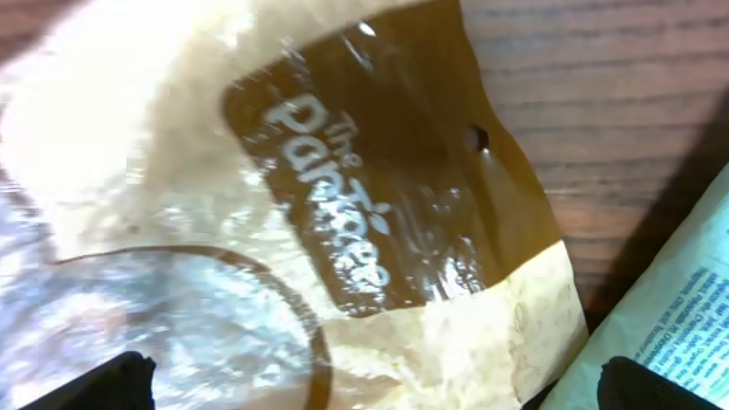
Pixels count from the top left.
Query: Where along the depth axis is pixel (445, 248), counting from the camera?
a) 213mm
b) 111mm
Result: b)
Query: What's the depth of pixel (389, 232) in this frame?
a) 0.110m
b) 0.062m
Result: a)
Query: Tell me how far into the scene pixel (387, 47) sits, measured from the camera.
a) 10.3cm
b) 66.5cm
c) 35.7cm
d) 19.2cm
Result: a)
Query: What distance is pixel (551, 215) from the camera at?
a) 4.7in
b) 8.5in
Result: a)
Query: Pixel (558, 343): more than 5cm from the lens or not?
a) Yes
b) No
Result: a)
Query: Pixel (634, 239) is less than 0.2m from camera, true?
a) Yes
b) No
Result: a)
